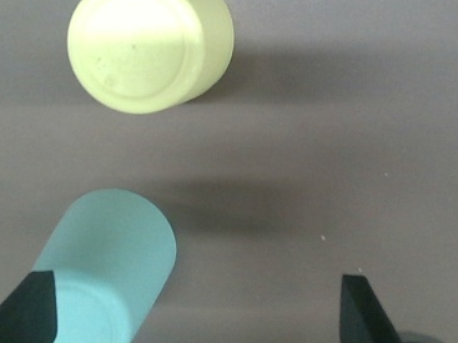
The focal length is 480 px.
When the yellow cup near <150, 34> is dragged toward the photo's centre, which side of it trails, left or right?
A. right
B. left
B.
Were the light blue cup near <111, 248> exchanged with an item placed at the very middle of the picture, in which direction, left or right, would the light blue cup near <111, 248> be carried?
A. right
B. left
A.
